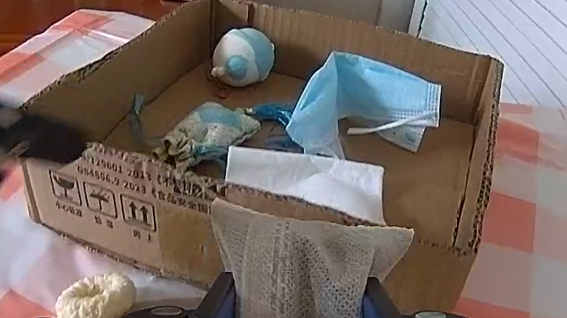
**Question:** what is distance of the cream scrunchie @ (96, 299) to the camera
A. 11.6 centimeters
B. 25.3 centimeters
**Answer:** B

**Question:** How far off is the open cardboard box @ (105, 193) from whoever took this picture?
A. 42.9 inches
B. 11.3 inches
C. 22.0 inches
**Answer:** B

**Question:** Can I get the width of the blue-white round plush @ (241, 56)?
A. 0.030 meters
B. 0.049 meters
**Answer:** B

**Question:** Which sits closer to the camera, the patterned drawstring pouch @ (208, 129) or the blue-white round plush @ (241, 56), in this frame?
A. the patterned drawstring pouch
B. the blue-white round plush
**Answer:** A

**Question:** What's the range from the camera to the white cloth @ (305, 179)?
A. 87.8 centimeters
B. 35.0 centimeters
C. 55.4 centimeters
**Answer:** B

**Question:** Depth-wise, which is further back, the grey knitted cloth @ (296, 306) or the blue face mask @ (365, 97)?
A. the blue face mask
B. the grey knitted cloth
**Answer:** A

